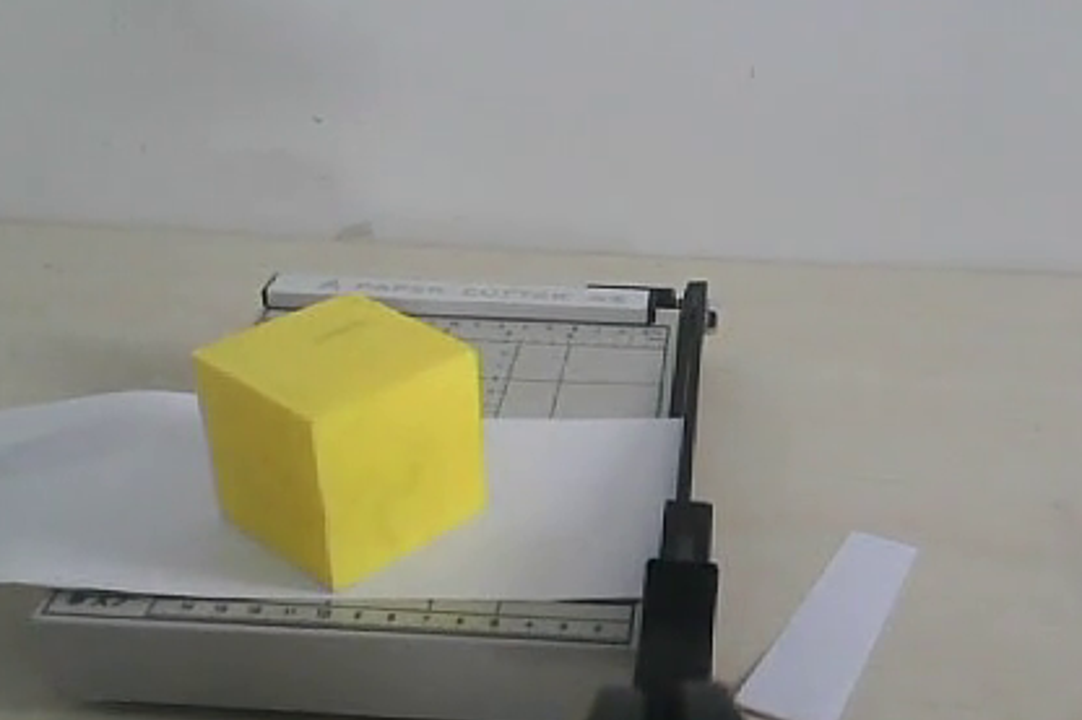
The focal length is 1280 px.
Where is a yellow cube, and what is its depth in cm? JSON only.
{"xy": [339, 435], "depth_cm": 36.1}
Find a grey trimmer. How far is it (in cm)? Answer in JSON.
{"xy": [334, 651], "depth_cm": 37.3}
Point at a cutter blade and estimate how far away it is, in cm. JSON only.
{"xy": [682, 547], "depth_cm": 35.7}
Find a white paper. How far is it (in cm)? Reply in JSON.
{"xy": [22, 495], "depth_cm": 42.1}
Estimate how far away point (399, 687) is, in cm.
37.9
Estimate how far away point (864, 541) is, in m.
0.472
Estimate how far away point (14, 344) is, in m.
0.599
